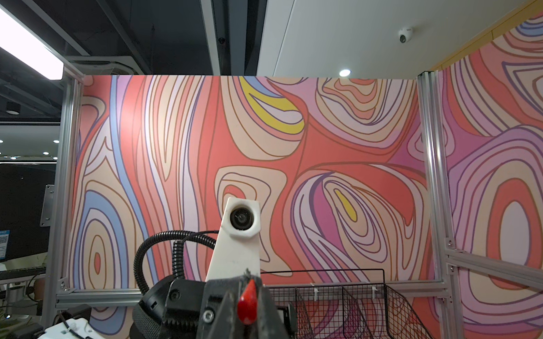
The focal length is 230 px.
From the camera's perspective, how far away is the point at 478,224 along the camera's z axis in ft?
1.991

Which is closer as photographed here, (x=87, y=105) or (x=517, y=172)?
(x=517, y=172)

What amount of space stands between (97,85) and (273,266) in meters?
0.672

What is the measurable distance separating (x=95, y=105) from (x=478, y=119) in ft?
3.216

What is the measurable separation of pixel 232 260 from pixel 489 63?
2.367ft

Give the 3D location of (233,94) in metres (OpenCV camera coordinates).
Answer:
(-0.111, -0.198, 0.649)

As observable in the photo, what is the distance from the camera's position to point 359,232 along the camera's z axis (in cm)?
66.1

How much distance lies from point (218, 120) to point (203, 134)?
0.057 m

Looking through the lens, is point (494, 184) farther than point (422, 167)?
No

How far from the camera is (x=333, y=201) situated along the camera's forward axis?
660 millimetres

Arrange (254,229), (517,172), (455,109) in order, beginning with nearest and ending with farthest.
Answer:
(254,229) < (517,172) < (455,109)

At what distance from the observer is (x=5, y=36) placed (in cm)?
39.4

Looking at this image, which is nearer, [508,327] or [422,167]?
[508,327]

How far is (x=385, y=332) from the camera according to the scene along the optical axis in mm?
627

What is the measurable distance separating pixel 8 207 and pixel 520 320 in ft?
3.942

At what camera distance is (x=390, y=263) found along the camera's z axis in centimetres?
66.3

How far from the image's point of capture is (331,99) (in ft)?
2.264

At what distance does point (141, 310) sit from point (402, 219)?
2.222ft

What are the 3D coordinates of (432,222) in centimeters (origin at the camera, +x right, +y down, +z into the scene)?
(44.1, 13.7, 68.8)

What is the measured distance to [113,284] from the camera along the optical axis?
556mm

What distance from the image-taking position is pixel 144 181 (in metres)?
0.591

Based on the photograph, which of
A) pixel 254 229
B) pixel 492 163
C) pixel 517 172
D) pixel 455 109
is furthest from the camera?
pixel 455 109

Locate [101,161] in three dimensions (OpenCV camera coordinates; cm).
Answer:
(-45.8, -2.1, 58.0)
